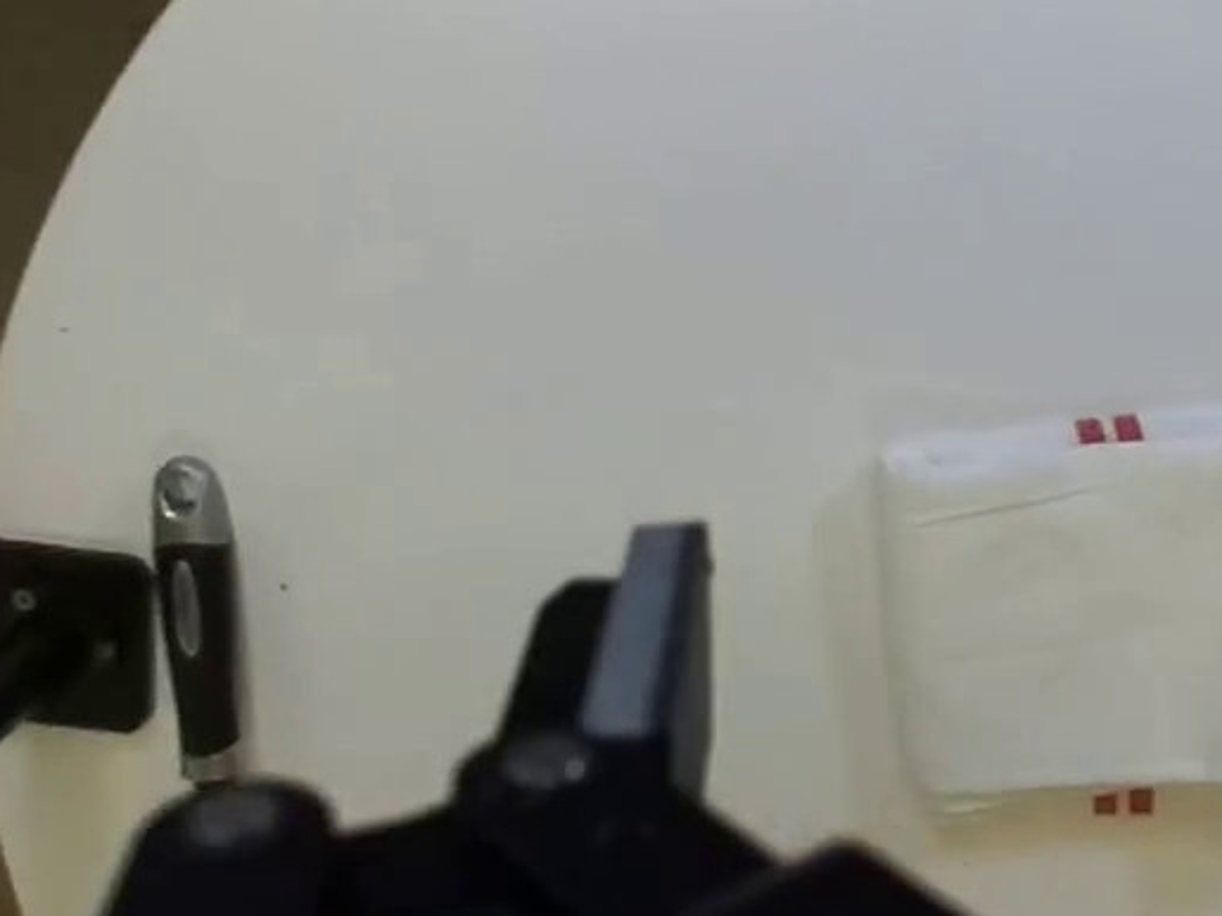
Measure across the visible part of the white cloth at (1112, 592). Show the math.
Actual size ≈ 15.2 cm
Edge pixels: (1106, 415), (1119, 787)
Size in pixels = √((1119 − 1106)² + (787 − 415)²) = 372 px
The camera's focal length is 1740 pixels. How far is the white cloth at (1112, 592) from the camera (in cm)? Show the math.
Distance from the camera = focal length × actual size / size in pixels = 1740 × 15.2 / 372 = 71.1 cm
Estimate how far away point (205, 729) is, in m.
0.690
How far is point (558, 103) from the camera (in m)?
0.652
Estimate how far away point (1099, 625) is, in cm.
69.1
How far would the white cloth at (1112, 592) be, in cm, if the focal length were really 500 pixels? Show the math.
Distance from the camera = focal length × actual size / size in pixels = 500 × 15.2 / 372 = 20.4 cm
